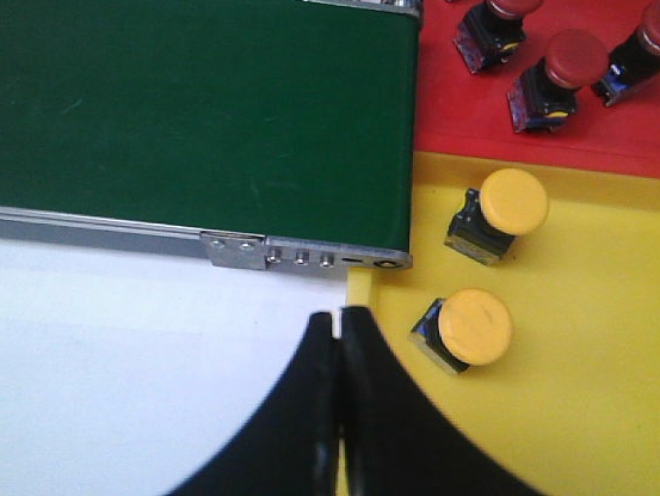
### What's the sideways correction so the jaws line up with the yellow tray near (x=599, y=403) (centimetres)?
Just about 15.6 centimetres to the right.

### How big is the sideways gap from the hand to the yellow button near (x=512, y=197), and which way (centimetres)?
Around 9.2 centimetres to the right.

### How far must you still advance to be level with the yellow tray (centimetres)?
About 19.6 centimetres.

### Camera frame question: should the TCP go up or down to point at the yellow tray?
Needs to go down.

